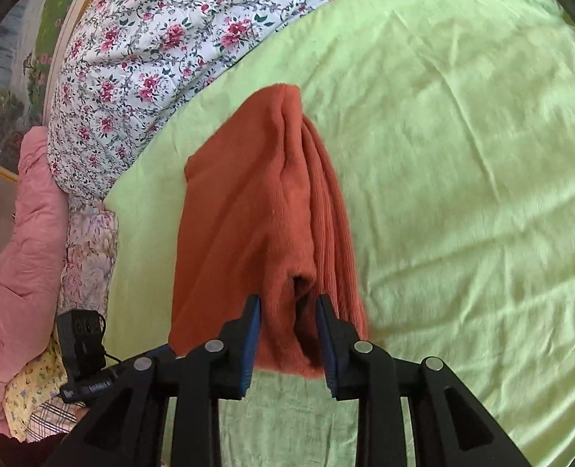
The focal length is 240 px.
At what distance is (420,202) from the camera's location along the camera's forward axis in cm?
13.5

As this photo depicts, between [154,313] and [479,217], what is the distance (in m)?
0.466

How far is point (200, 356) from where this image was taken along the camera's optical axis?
72mm

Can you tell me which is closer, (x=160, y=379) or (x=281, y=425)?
(x=160, y=379)

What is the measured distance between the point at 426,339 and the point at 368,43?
294 millimetres

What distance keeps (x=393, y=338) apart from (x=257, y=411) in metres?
0.135

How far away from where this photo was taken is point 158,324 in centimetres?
35.0

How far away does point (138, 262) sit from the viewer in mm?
474

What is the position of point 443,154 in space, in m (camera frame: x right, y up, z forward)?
(0.105, 0.054, 0.130)

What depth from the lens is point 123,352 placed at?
43.2 cm

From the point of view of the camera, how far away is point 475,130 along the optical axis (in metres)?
0.117

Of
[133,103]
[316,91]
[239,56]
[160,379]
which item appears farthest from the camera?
[133,103]

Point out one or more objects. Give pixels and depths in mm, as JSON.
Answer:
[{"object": "floral bedding", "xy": [141, 61], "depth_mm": 261}]

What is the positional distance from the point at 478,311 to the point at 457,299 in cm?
1.5

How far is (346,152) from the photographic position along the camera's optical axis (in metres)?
0.185

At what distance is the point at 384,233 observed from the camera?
0.148 metres

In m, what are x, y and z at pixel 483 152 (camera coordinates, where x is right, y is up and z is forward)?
(0.127, 0.054, 0.110)

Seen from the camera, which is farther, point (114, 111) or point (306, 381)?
point (114, 111)
